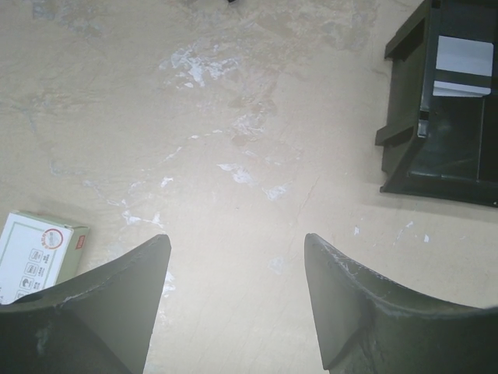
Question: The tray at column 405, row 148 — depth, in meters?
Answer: 0.249m

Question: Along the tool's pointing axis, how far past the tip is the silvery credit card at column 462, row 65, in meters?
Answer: 0.210m

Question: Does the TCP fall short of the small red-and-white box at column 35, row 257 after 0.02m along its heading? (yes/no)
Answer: yes

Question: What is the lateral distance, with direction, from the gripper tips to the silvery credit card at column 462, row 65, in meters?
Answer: right by 0.220m

